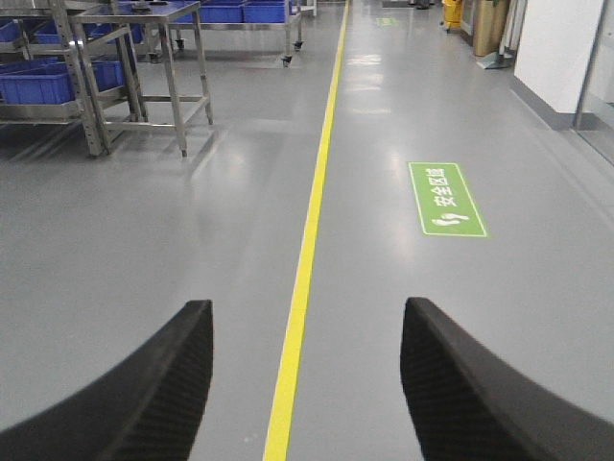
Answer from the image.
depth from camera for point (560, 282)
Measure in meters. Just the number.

1.63

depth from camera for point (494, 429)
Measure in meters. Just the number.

0.07

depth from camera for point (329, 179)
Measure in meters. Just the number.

2.40

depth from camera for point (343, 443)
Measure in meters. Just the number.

1.23

